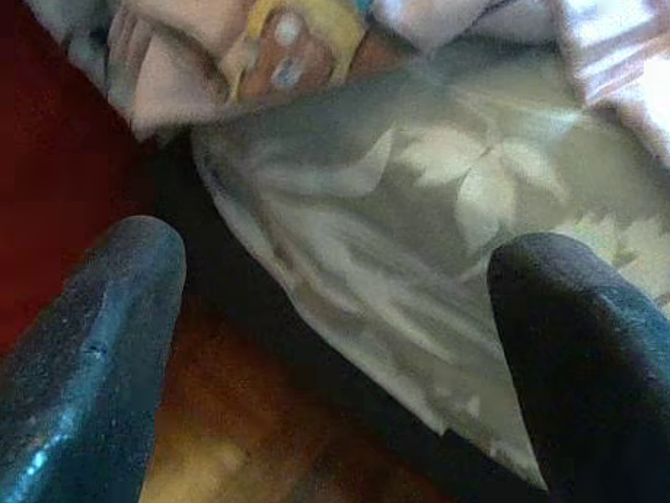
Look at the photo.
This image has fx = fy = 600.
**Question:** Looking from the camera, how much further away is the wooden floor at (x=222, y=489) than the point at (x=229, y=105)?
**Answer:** Approx. 312 mm.

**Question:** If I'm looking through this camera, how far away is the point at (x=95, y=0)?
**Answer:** Approx. 339 mm.

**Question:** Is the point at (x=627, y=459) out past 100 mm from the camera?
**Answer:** No.

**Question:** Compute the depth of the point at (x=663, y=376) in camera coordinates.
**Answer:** Approx. 65 mm.

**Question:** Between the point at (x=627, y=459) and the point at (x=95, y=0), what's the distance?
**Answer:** Approx. 366 mm.

